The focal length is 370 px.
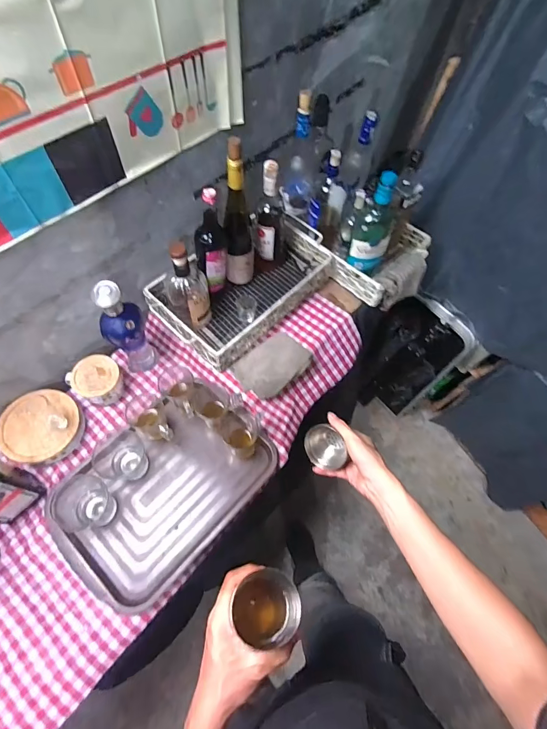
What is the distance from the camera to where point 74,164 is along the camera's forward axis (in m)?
0.563

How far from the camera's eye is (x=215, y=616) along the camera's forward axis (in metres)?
0.420

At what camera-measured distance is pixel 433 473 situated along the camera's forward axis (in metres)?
1.453

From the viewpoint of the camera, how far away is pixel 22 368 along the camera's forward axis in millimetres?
723

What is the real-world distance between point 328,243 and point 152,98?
1.755 ft

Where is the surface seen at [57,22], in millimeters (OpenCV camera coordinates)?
(-261, -414, 442)

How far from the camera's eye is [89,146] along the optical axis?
1.850 feet

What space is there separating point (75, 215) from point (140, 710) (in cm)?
139.2

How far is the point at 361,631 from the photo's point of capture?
0.672m

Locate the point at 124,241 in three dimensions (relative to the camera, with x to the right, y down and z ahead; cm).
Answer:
(-29.7, -24.5, 72.9)

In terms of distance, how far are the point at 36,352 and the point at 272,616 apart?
63.7cm

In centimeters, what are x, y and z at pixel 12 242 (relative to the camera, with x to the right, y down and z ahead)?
(-40.5, -18.9, 56.7)

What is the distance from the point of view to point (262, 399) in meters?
0.822

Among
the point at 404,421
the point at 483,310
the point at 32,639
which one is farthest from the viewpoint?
the point at 404,421

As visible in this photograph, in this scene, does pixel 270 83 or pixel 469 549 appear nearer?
pixel 270 83

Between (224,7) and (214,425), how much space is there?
0.736 meters

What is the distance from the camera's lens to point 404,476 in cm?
144.1

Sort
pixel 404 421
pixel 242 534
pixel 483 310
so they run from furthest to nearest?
pixel 404 421, pixel 242 534, pixel 483 310

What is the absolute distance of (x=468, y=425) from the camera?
4.620 feet

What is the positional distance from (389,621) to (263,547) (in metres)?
0.473

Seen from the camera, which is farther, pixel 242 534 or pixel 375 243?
pixel 242 534

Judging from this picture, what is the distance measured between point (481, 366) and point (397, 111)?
0.880 m

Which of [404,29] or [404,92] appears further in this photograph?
[404,92]
